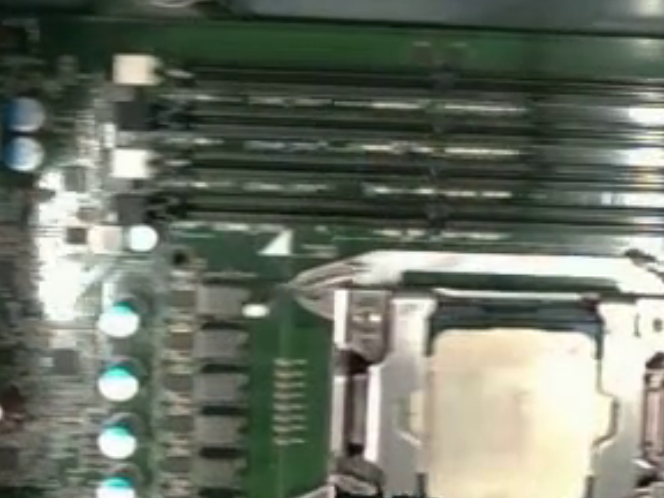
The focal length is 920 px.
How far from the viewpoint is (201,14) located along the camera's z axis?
0.212 m

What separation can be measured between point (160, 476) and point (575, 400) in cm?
10.3

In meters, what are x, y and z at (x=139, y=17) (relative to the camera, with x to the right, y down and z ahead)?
(-0.045, -0.055, 0.212)

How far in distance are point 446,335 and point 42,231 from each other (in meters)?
0.100

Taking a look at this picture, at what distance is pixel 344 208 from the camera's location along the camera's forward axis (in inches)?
8.71

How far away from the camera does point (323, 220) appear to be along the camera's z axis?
0.221 meters

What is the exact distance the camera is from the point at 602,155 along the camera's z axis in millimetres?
221

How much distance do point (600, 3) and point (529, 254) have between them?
67 millimetres

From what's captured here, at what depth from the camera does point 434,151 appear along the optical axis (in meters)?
0.219

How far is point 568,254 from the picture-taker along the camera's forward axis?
224 mm

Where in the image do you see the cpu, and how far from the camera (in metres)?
[515, 416], 0.223 metres

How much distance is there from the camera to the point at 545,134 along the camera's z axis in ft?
0.720

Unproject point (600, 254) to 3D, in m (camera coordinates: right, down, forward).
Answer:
(0.066, 0.001, 0.224)

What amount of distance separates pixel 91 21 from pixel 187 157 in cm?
4.0

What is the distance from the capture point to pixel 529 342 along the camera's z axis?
0.220 m
